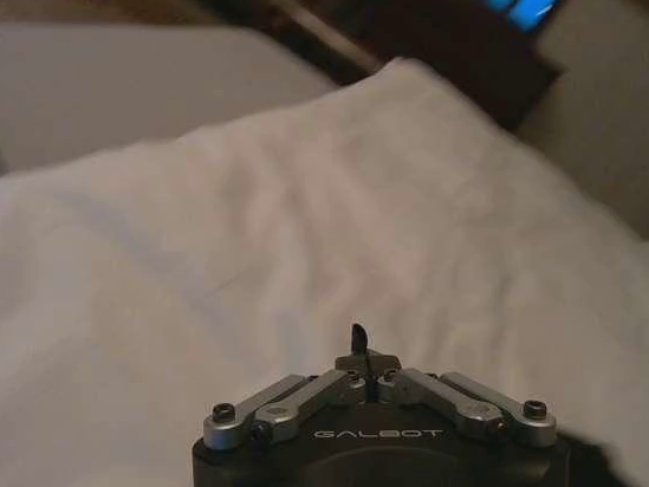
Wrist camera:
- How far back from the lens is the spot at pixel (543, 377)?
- 45.4 cm.
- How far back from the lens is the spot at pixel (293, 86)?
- 129.1 cm.
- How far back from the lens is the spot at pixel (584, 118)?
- 308.6 cm.
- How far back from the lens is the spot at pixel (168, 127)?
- 79.0 cm.
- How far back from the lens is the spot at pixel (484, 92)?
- 276.3 cm.
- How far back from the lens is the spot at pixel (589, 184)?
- 319.6 cm.
